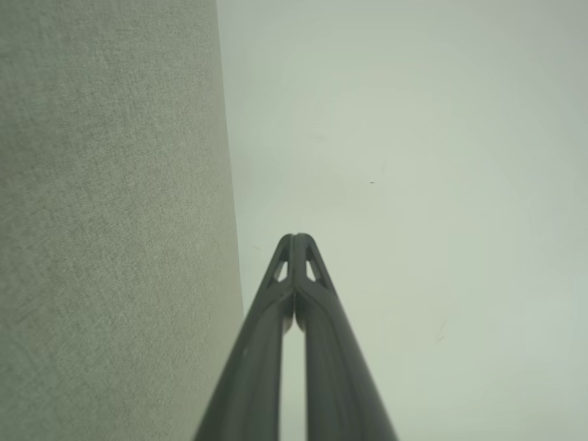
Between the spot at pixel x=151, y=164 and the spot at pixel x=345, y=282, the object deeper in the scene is the spot at pixel x=345, y=282.
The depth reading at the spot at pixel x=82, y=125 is 13 cm.
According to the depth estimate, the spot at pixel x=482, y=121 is 50 cm from the camera.
